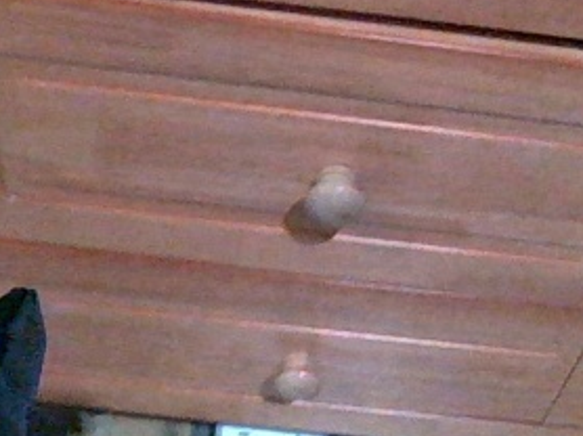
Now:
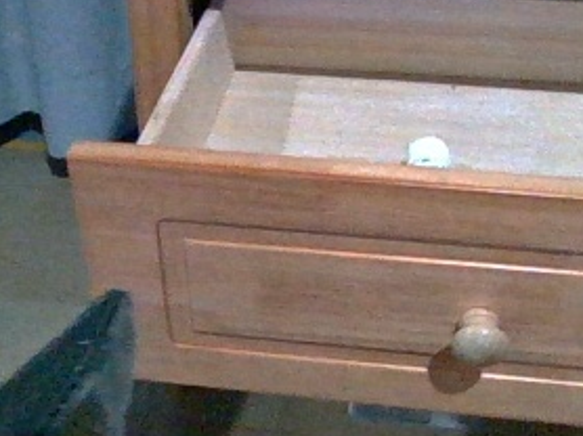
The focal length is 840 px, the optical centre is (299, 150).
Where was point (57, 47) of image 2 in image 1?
out of view
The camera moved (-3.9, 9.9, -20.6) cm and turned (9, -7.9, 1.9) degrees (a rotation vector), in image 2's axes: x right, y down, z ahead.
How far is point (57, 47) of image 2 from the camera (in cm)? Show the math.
Match in image 1: out of view, so can't triangulate
Estimated depth ≈ 94.0 cm
